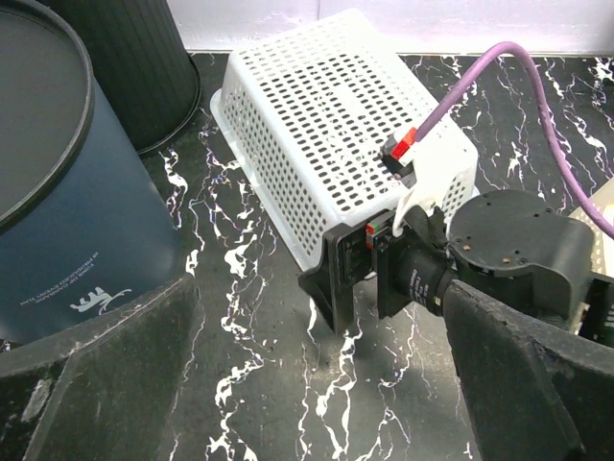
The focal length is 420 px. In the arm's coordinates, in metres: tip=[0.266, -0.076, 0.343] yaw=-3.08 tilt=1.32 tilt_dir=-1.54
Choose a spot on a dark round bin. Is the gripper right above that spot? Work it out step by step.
Dark round bin: at (11, 173)
Where the gripper would land: (298, 385)
Error right in the image ≈ -0.185 m
Error up in the image ≈ 0.095 m
Image right, in the arm's axes = (cos(yaw), sin(yaw)) = (cos(-3.08), sin(-3.08)) = (-0.998, -0.062)
Image up, in the arm's axes = (-sin(yaw), cos(yaw)) = (0.062, -0.998)
Move = error right · image right + error up · image up = -0.185 · (-0.998, -0.062) + 0.095 · (0.062, -0.998) = (0.191, -0.083) m
Goal = tip + move = (0.266, -0.076) + (0.191, -0.083) = (0.457, -0.159) m
Distance to move = √(0.191² + (-0.083)²) = 0.208 m
Lined up (within 0.02 m)? 0.208 ≥ 0.02, so no
